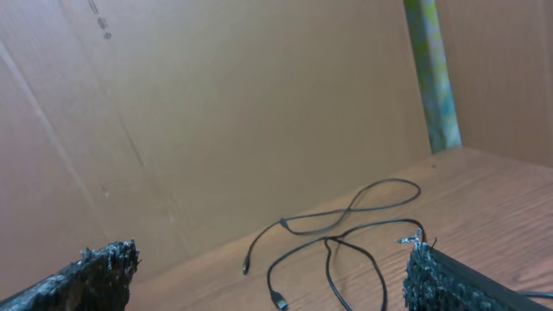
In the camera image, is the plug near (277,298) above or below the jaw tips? below
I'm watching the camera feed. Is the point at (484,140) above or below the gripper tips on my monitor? above
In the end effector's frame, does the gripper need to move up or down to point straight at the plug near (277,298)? down
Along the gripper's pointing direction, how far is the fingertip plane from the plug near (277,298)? 23.9 centimeters
